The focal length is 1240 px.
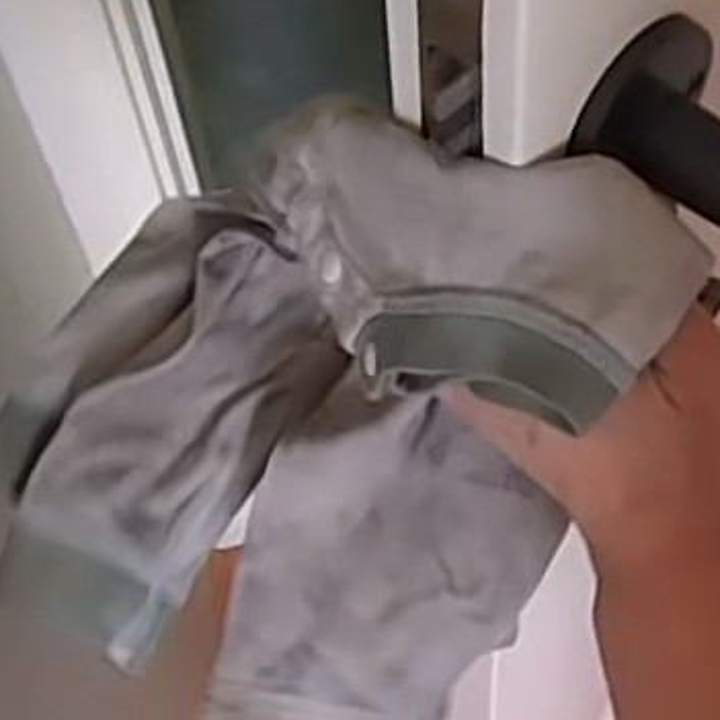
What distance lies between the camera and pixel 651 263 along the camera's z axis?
296 millimetres

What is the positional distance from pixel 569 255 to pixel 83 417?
0.167 metres

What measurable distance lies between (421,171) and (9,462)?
0.165 metres

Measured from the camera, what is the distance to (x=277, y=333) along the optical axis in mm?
427

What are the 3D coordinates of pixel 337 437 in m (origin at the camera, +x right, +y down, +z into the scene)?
(-0.007, 0.024, 0.386)

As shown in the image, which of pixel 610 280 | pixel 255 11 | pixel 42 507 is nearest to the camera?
pixel 610 280

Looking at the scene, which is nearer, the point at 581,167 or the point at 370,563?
the point at 581,167

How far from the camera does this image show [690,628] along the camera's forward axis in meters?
0.314

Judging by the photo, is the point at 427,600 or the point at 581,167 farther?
the point at 427,600

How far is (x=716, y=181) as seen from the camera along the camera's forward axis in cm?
30.9

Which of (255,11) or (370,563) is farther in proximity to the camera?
(255,11)

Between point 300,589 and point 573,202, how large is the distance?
17.0cm

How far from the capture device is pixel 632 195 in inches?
11.78

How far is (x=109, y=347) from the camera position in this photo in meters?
0.407

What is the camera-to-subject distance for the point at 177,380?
0.419m

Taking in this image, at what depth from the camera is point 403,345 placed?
0.323 m

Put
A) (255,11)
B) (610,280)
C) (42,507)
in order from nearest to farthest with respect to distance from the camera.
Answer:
(610,280) < (42,507) < (255,11)

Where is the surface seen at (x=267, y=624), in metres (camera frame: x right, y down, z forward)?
(-0.030, 0.085, 0.403)

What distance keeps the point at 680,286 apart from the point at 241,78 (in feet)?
4.980

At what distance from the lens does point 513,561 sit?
0.386m

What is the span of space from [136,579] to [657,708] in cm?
16.7

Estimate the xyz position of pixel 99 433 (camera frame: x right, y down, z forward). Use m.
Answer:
(-0.082, 0.023, 0.396)

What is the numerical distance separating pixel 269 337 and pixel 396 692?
0.125m
